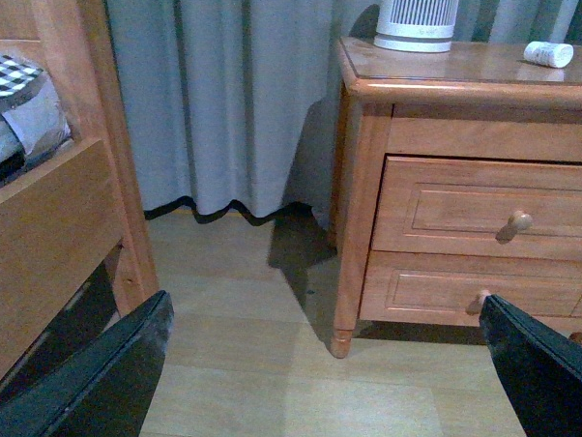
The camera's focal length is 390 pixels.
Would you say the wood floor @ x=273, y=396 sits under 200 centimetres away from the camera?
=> Yes.
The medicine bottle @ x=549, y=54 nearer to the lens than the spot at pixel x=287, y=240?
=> Yes.
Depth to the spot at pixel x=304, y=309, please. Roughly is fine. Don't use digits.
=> Seventy-nine centimetres.
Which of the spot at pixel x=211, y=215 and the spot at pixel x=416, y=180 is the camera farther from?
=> The spot at pixel x=211, y=215.
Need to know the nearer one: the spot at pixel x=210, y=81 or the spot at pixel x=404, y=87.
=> The spot at pixel x=404, y=87.
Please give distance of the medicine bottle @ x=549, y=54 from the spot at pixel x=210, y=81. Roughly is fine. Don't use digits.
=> Sixty-three centimetres.
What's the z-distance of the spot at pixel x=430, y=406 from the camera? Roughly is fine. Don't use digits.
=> Sixty centimetres.
